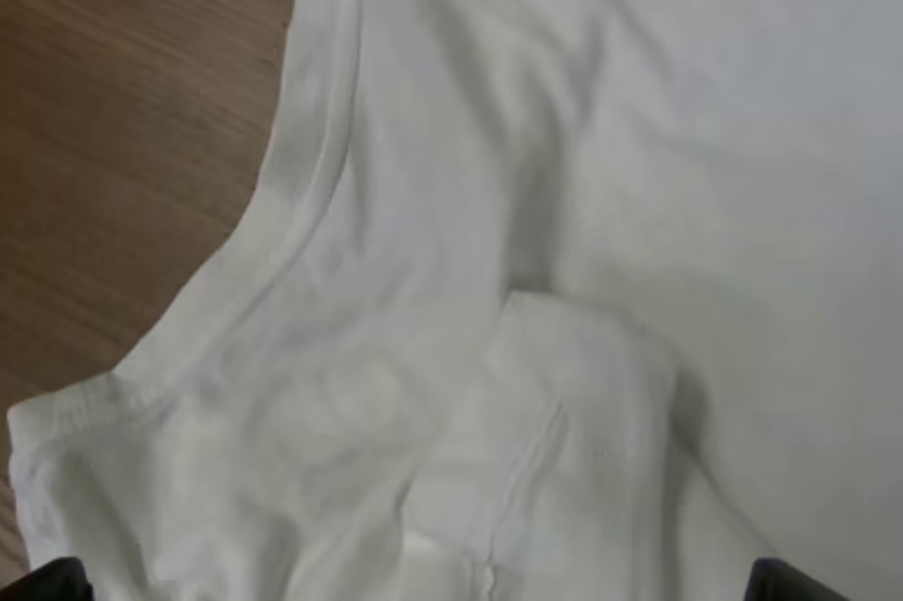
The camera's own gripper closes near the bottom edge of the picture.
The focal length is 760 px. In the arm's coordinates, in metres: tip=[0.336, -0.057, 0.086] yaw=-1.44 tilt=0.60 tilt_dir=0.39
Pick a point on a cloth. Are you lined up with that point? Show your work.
Cloth: at (678, 295)
Going straight down, the gripper lands at: (490, 508)
Error right in the picture ~ 0.048 m
Error up in the picture ~ 0.054 m
Picture right, in the arm's axes = (cos(yaw), sin(yaw)) = (cos(-1.44), sin(-1.44)) = (0.130, -0.991)
Picture up, in the arm's axes = (-sin(yaw), cos(yaw)) = (0.991, 0.130)
Move = error right * picture right + error up * picture up = 0.048 * (0.130, -0.991) + 0.054 * (0.991, 0.130) = (0.060, -0.041) m
New position = tip + move = (0.336, -0.057) + (0.060, -0.041) = (0.396, -0.098) m
Distance to move = sqrt(0.060**2 + (-0.041)**2) = 0.073 m
Lined up (within 0.02 m)? 0.073 >= 0.02, so no
